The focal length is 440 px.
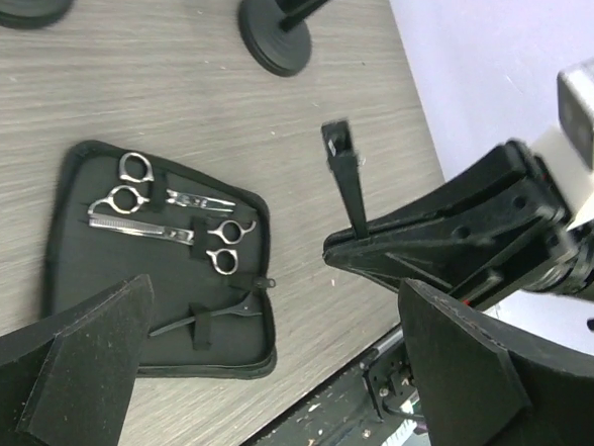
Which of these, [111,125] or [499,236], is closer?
[499,236]

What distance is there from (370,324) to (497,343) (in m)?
0.506

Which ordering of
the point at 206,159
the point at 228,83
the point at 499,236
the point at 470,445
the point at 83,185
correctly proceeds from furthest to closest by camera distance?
the point at 228,83, the point at 206,159, the point at 83,185, the point at 499,236, the point at 470,445

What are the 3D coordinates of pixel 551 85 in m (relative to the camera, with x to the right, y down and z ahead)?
(0.383, -0.207, 0.670)

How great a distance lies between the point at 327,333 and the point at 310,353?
0.037 meters

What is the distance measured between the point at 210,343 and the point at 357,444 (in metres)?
0.249

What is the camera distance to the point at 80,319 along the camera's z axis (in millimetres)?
98

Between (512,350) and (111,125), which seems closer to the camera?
(512,350)

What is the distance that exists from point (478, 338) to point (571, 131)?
186 mm

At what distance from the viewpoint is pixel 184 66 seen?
0.451 m

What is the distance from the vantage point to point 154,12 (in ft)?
1.438

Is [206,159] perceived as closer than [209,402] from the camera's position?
No

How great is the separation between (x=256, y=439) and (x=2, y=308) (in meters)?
0.260

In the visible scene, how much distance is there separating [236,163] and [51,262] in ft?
0.705

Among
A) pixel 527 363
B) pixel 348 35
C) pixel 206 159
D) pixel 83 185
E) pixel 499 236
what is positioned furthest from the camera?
pixel 348 35

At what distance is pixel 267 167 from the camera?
1.652 ft

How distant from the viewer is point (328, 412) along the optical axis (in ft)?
1.625

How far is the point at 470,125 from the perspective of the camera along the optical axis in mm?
762

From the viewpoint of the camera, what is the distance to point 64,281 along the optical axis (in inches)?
13.02

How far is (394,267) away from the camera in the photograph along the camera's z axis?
27.0 centimetres

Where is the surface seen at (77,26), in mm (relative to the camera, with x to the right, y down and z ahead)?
(-195, -174, 381)

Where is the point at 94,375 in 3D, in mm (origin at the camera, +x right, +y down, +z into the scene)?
(-48, 36, 100)

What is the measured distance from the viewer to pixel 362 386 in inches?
21.27
